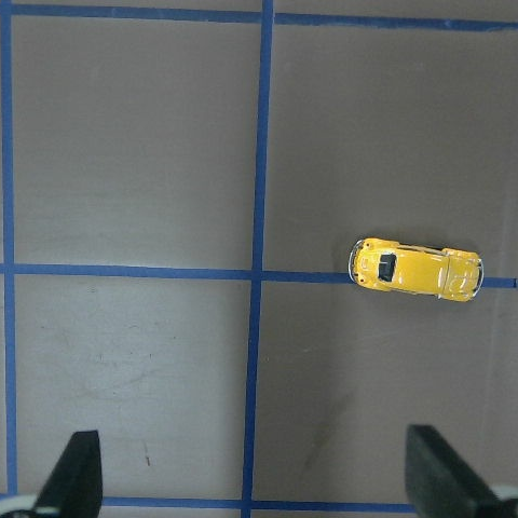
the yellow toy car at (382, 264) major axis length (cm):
12.0
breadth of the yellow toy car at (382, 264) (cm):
4.2
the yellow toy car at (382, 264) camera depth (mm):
456
